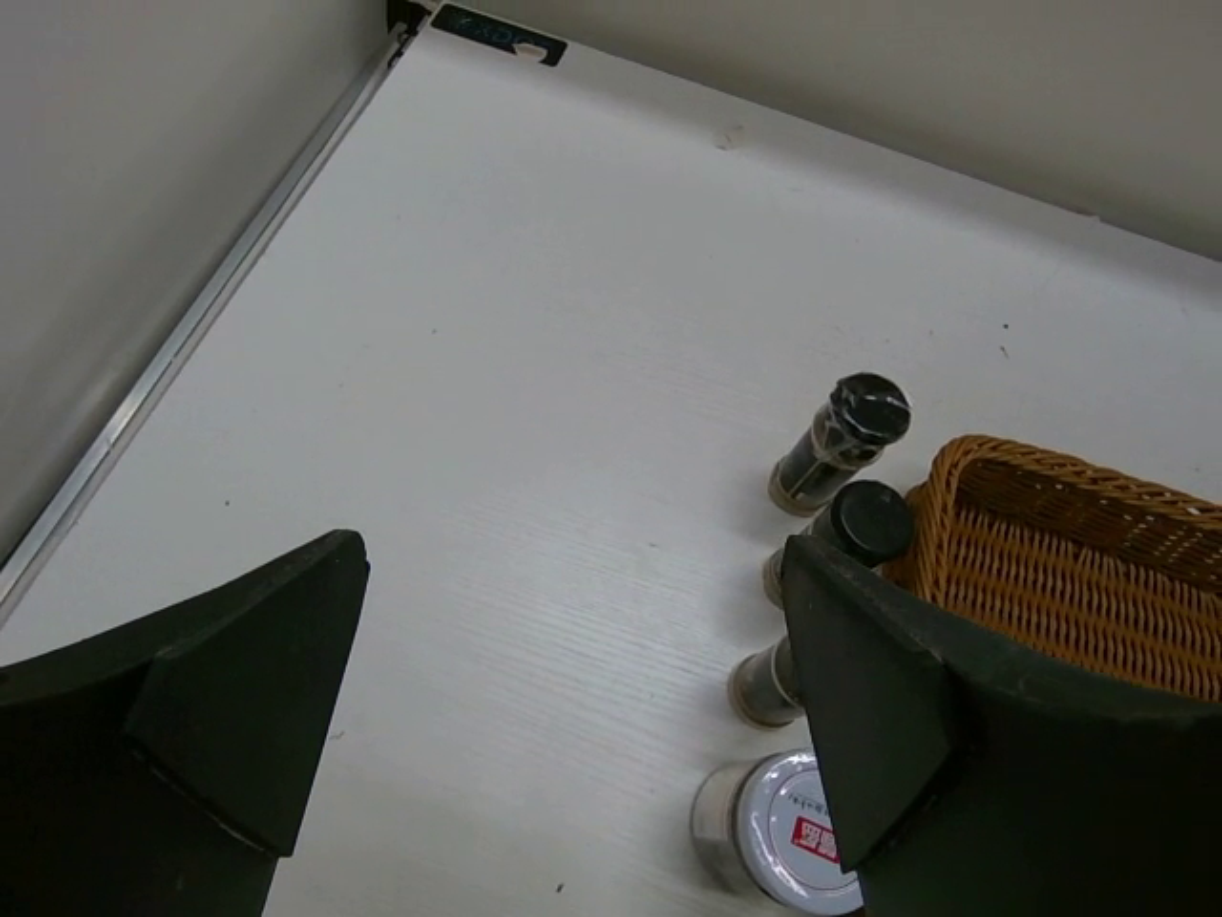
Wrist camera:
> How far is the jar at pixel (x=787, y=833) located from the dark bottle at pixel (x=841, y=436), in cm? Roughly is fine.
The estimated distance from the dark bottle at pixel (x=841, y=436) to the jar at pixel (x=787, y=833) is 19 centimetres.
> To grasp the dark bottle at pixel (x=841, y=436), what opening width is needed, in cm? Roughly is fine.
Width-wise, the dark bottle at pixel (x=841, y=436) comes in at 4 centimetres.
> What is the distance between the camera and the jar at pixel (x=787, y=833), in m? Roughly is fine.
The depth of the jar at pixel (x=787, y=833) is 0.29 metres.
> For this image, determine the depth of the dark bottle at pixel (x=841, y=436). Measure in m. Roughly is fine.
The camera is separated from the dark bottle at pixel (x=841, y=436) by 0.38 metres.
